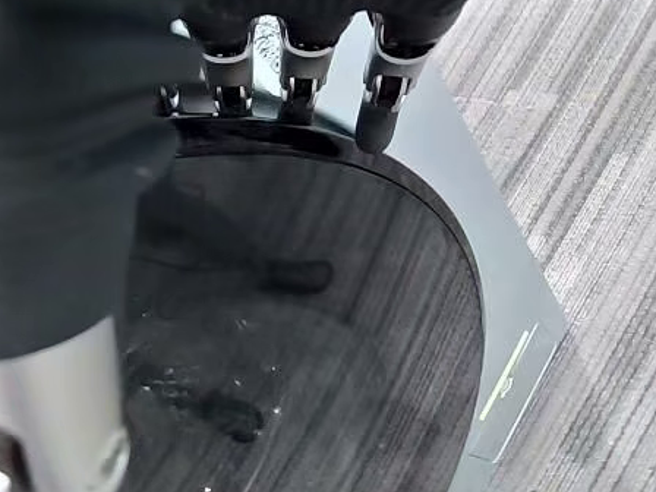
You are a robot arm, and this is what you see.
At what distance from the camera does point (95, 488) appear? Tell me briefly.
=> Depth: 86mm.
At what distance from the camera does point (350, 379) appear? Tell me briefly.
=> Depth: 253mm.
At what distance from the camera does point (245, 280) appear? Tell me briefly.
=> Depth: 182mm.
